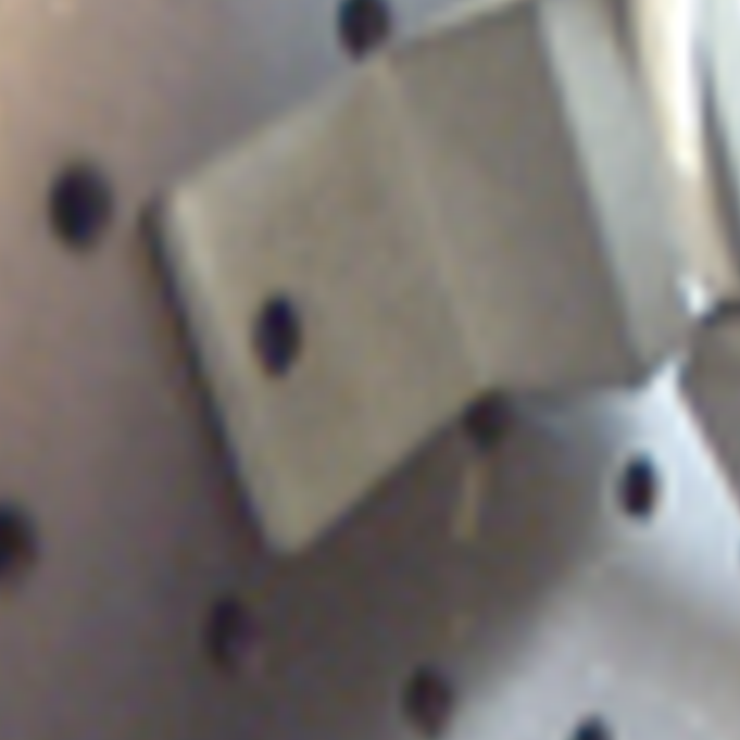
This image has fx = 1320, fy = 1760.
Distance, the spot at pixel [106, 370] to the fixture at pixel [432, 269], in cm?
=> The distance is about 3.5 centimetres.
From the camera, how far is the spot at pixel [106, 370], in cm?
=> Roughly 12.1 centimetres.
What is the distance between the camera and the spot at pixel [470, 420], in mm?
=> The depth is 153 millimetres.
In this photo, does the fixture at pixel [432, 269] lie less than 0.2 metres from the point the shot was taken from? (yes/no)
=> Yes
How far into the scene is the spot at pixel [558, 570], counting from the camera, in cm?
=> Roughly 15.0 centimetres.
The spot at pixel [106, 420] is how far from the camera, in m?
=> 0.121 metres, roughly.
